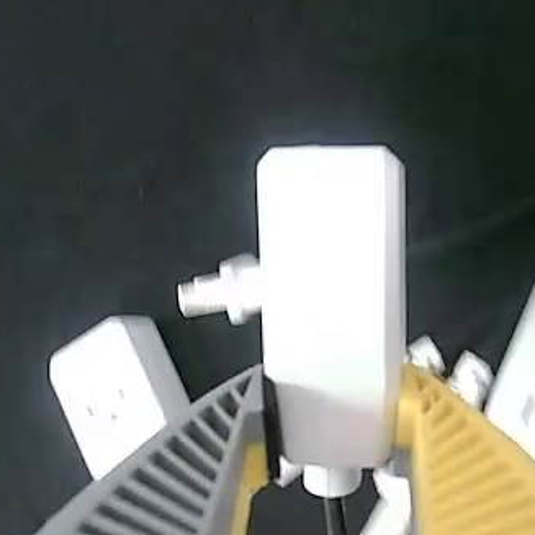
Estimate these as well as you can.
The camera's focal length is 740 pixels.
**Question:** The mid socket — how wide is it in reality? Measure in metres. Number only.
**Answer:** 0.024

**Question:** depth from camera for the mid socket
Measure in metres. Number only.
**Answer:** 0.122

